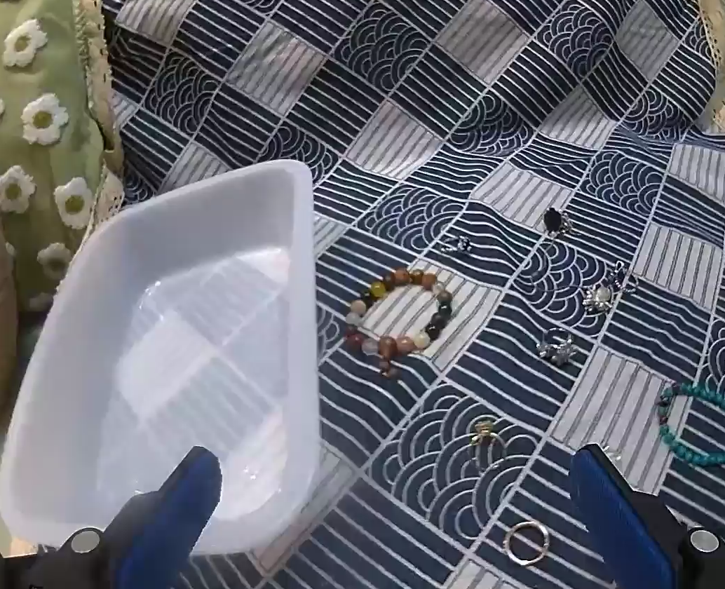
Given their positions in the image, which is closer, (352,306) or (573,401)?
(573,401)

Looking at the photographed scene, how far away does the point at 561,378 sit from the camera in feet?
0.75

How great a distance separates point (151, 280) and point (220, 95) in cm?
18.6

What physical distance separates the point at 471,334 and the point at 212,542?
191 mm

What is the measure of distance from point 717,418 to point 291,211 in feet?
1.07

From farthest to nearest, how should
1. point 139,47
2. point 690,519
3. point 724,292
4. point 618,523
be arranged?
point 139,47 → point 724,292 → point 690,519 → point 618,523

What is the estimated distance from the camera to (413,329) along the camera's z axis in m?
0.27

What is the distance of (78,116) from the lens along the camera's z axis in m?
0.31

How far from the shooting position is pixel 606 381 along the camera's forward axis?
8.68 inches

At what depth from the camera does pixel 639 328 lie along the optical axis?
23.8 centimetres

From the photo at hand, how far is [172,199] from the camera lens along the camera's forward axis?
331 millimetres

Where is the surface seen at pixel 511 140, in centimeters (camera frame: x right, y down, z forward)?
(15.1, -16.1, 40.7)

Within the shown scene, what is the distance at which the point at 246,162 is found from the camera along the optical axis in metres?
0.41

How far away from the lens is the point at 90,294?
29.7 centimetres

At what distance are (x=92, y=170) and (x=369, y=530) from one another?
0.37 metres

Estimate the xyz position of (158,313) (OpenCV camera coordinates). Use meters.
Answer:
(-0.173, 0.014, 0.335)

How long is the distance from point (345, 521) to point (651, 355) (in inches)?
8.16

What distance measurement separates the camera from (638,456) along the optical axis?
7.30 inches

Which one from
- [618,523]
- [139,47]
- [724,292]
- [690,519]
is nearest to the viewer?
[618,523]

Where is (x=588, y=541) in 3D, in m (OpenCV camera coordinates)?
(0.110, 0.120, 0.164)

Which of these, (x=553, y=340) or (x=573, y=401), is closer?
(x=573, y=401)

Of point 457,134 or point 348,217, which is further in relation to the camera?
point 457,134

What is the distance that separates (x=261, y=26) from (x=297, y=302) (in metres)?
0.30
